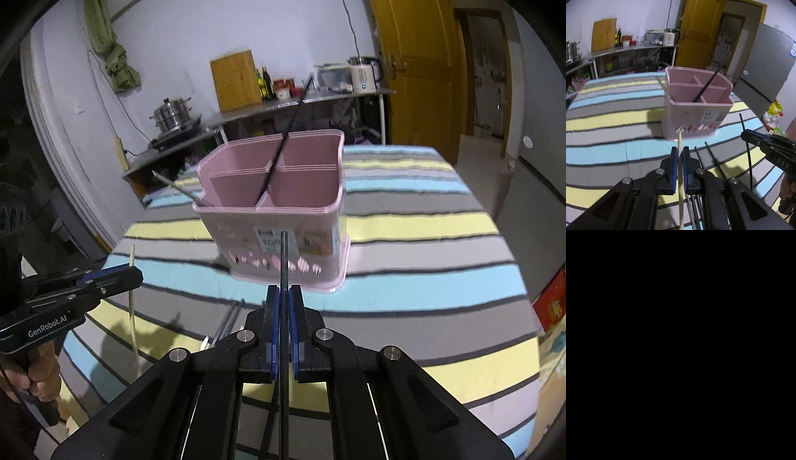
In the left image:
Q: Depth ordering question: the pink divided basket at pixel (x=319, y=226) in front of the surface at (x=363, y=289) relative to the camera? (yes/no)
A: Yes.
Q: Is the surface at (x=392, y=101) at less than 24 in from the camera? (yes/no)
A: No.
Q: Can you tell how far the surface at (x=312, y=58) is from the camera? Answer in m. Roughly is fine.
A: 1.17
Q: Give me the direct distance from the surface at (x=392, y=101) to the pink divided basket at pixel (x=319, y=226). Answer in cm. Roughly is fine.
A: 149
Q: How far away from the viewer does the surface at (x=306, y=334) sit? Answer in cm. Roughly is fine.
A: 8
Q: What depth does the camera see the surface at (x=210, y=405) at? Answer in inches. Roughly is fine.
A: 2
